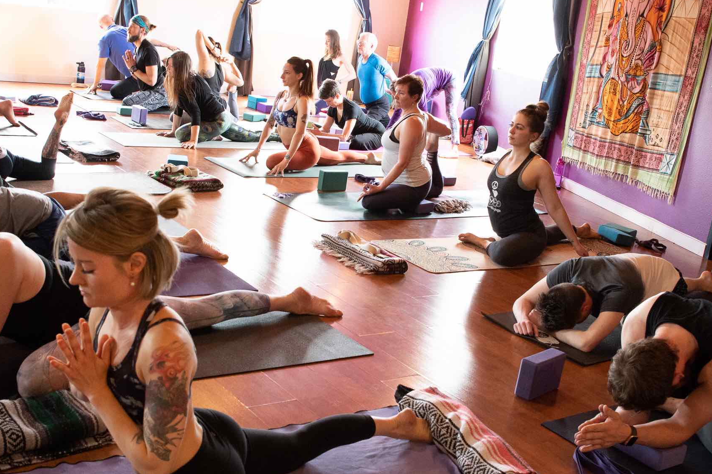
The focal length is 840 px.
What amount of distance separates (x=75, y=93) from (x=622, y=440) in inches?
315

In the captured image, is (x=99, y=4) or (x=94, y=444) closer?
(x=94, y=444)

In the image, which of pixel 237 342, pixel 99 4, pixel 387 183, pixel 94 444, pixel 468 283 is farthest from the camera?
pixel 99 4

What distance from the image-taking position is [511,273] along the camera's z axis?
5.09 metres

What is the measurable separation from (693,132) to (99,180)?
442 centimetres

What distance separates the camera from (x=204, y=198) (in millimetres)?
5790

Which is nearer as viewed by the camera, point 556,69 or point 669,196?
point 669,196

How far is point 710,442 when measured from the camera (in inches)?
123

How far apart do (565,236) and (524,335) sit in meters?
1.79

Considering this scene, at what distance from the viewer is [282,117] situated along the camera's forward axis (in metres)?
7.35

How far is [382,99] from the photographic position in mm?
8422

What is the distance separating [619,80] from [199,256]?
14.4ft

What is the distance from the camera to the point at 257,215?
552 centimetres

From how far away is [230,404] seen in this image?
2961 mm

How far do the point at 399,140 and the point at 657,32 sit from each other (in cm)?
246

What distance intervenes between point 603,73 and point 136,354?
21.2 ft

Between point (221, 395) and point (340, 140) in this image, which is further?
point (340, 140)

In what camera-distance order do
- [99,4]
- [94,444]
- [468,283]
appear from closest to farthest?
1. [94,444]
2. [468,283]
3. [99,4]

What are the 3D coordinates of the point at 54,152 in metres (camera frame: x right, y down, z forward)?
(-1.99, -0.56, 5.47)

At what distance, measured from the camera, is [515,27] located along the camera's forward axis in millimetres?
9378

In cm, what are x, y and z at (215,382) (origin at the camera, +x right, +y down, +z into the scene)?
(-53, 54, 312)

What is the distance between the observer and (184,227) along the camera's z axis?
5009mm

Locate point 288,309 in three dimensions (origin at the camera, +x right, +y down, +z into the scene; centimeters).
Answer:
(-31, 33, 381)
